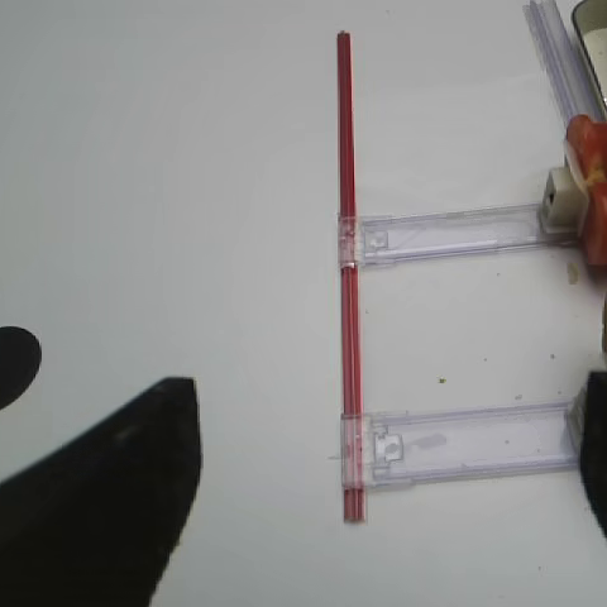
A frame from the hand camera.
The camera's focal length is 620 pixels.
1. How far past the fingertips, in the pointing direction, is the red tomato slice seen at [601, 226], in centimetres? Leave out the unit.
22.1
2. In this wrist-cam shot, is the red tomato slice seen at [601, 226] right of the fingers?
Yes
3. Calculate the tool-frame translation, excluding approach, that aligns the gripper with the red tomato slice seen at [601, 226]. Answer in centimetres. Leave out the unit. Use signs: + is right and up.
[11.8, -2.9]
